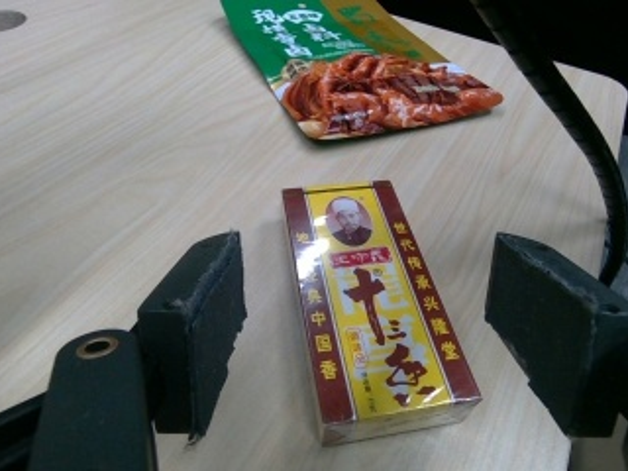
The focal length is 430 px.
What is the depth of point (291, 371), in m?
0.179
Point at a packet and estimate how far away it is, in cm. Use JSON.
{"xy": [362, 83], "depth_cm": 31.6}
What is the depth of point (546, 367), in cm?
8.1
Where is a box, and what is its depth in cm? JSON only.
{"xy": [389, 366], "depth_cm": 15.7}
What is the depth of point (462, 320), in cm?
20.1
